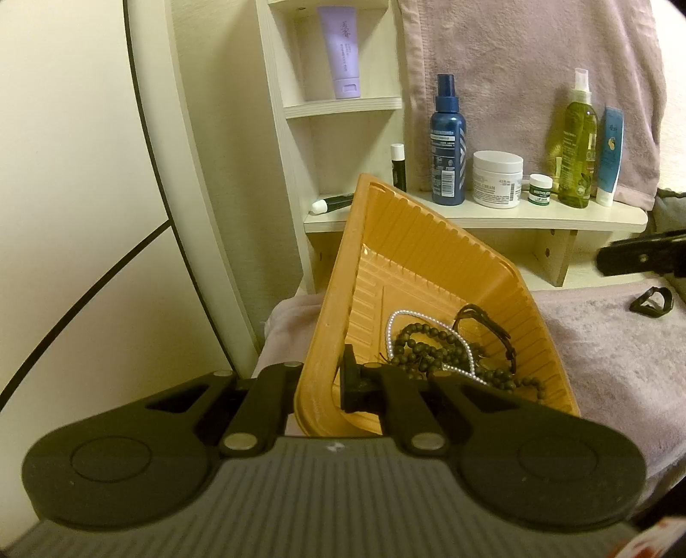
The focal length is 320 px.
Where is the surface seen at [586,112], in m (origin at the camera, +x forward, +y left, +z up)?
(0.263, -0.308, 0.199)

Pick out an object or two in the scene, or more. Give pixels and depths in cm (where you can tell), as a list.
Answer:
- dark bead necklace (428,348)
- curved white panel (86,171): 26.0 cm
- dark strap bracelet (489,322)
- orange ribbed tray (411,257): 33.4 cm
- blue spray bottle (448,142): 31.9 cm
- pearl string (389,335)

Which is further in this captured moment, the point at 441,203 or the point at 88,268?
the point at 441,203

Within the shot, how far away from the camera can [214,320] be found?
21.52 inches

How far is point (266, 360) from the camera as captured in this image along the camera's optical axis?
31.1 cm

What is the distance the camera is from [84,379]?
0.816 ft

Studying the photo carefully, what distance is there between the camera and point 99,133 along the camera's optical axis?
27.1cm

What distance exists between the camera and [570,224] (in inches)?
12.09

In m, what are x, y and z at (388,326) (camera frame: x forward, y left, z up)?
(0.249, -0.041, -0.041)

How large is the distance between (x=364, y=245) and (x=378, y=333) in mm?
113

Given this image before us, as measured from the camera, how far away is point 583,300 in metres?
0.305

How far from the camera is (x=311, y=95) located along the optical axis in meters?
0.364

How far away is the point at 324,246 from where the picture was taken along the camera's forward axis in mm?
397

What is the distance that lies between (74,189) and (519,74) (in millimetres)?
529

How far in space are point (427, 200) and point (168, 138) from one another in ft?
1.182

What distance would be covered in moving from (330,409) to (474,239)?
0.956ft

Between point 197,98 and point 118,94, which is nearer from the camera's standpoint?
point 118,94

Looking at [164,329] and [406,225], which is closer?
[406,225]
